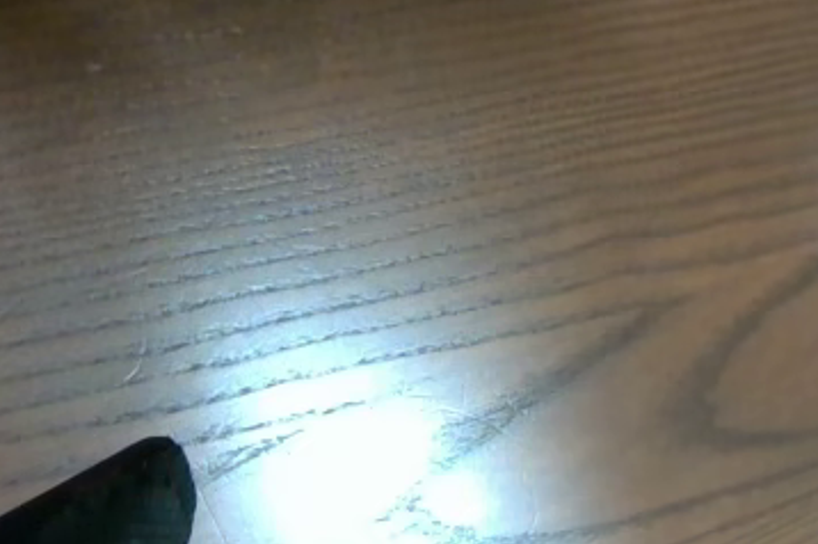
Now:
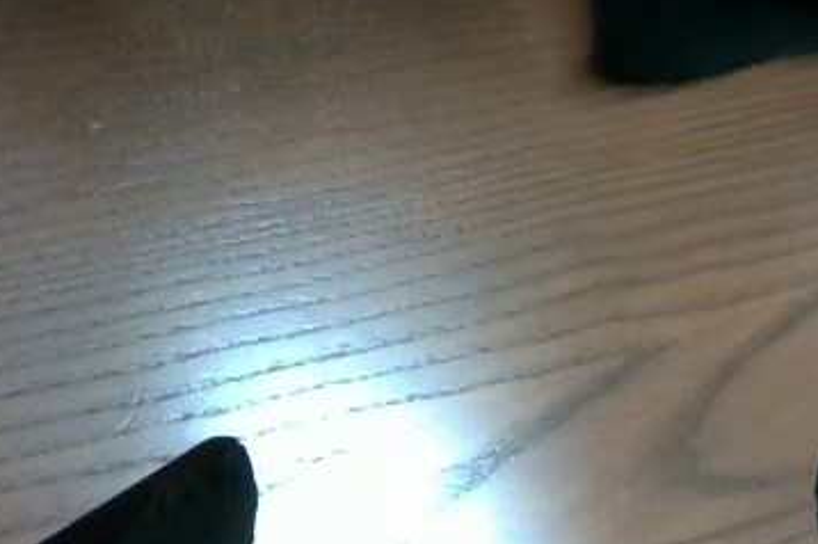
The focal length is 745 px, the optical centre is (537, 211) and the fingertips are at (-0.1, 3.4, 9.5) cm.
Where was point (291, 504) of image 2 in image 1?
[300, 455]
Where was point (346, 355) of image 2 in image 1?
[355, 306]
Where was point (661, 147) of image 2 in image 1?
[678, 94]
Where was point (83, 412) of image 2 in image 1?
[89, 362]
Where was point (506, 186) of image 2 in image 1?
[519, 134]
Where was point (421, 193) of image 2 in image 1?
[431, 139]
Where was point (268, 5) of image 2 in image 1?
out of view
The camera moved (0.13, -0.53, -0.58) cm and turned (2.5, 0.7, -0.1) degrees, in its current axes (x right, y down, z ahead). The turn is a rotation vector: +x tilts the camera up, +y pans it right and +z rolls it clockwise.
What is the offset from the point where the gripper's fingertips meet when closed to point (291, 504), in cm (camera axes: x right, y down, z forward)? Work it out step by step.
In image 1: (300, 455)
Lens distortion: small
Corrected for the turn = (300, 455) rotated by (-2.5, -0.7, 0.1) degrees = (286, 492)
Shift in y = 492 - 504 = -12 px
Pixels from centre = 492 - 211 = 281 px
Depth = (focal length * move down - pixels from centre * move ahead) / shift = (745 * (-0.53) - 281 * (-0.58)) / (-12) = (-394.85 - (-162.98)) / (-12) = -231.87 / (-12) = 19.3 cm
Right of the camera = (x - centre x) * depth / focal length = (291 - 537) * 19.3 / 745 = -6.4 cm
Down from the camera = (y - centre y) * depth / focal length = (504 - 211) * 19.3 / 745 = 7.6 cm
From the fingertips = (right, down, depth) - fingertips = (-6.4, 7.6, 19.3) - (-0.1, 3.4, 9.5) = (-6.3, 4.2, 9.8) cm
Is that point where the fingertips would close? no
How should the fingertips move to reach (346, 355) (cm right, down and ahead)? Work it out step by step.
In image 1: (355, 306)
Lens distortion: small
Corrected for the turn = (355, 306) rotated by (-2.5, -0.7, 0.1) degrees = (344, 339)
Shift in y = 339 - 355 = -16 px
Pixels from centre = 339 - 211 = 128 px
Depth = (focal length * move down - pixels from centre * move ahead) / shift = (745 * (-0.53) - 128 * (-0.58)) / (-16) = (-394.85 - (-74.24)) / (-16) = -320.61 / (-16) = 20.0 cm
Right of the camera = (x - centre x) * depth / focal length = (346 - 537) * 20.0 / 745 = -5.1 cm
Down from the camera = (y - centre y) * depth / focal length = (355 - 211) * 20.0 / 745 = 3.9 cm
From the fingertips = (right, down, depth) - fingertips = (-5.1, 3.9, 20.0) - (-0.1, 3.4, 9.5) = (-5.0, 0.5, 10.5) cm
Is that point where the fingertips would close? no
